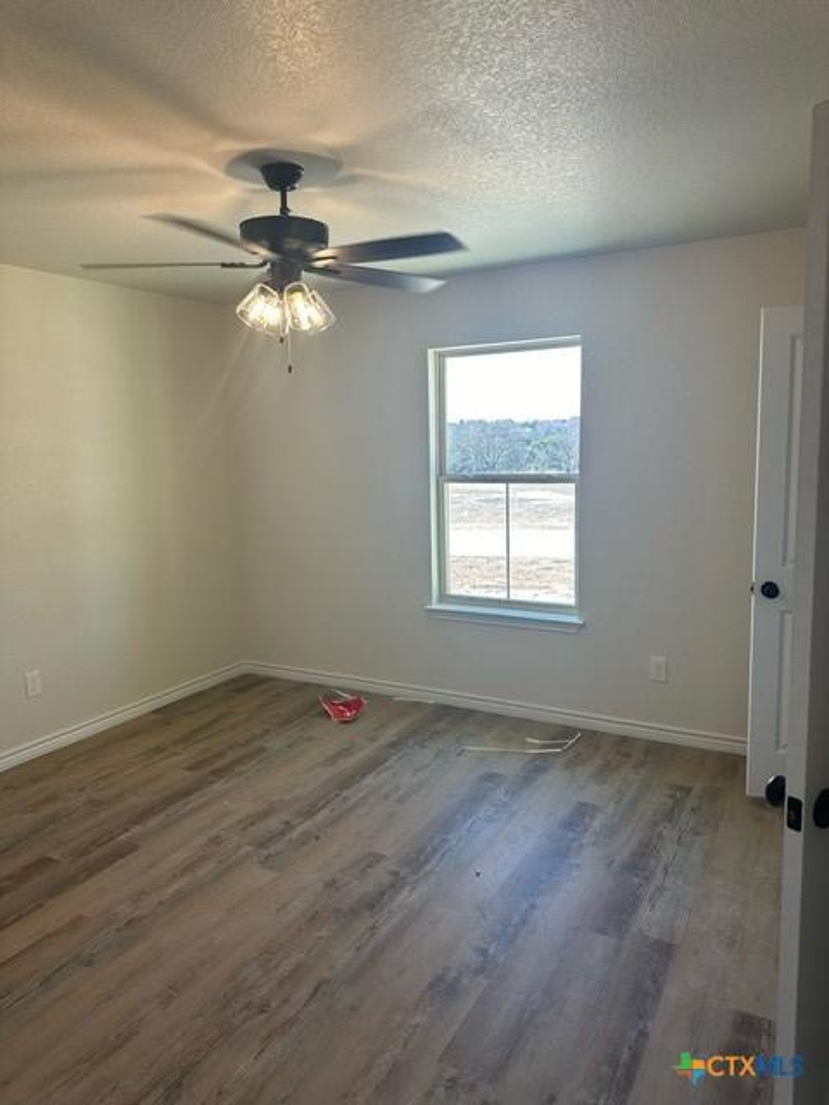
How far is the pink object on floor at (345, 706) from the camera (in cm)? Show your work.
Edges: (321, 706), (365, 706)
Real size ≈ 25.4 cm
Apparent size = 365 − 321 = 44 px
Focal length ≈ 740 px
Distance from the camera = focal length × real size ÷ apparent size = 740 × 25.4 ÷ 44 = 427.2 cm
